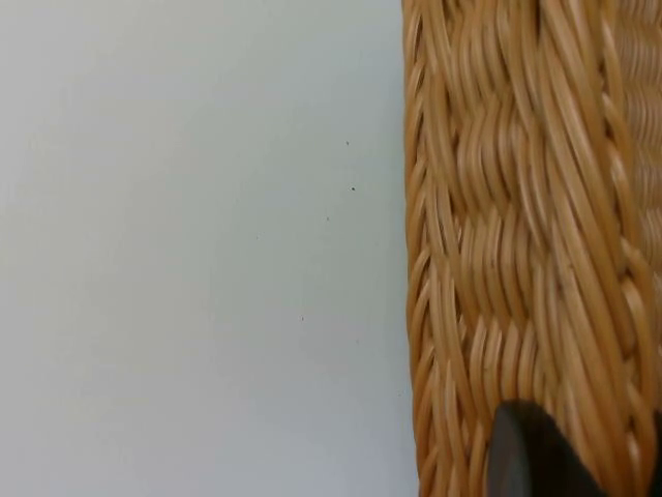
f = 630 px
Operator: In this picture, how far from the camera is the spot at 279,391? (Unit: mm)
Robot: Approximately 301 mm
Operator: Distance between the spot at 150,230 and the spot at 149,84 please
(Unit: mm)
Robot: Approximately 65 mm
Operator: the depth at the spot at 149,84? (Unit: mm)
Robot: Approximately 283 mm
Operator: Estimate the camera's range to the spot at 251,432. (Unit: mm)
Robot: Approximately 294 mm
Operator: Which is the more faraway one, the spot at 150,230 or the spot at 339,180?
Robot: The spot at 339,180
Operator: how far away is the spot at 107,252 from the camera in this shot
(Unit: mm)
Robot: Approximately 270 mm
Operator: depth from camera for the spot at 258,224
(Unit: mm)
Robot: Approximately 302 mm
Operator: How far is the spot at 107,252 away from the spot at 251,432? (Unit: mm)
Robot: Approximately 104 mm
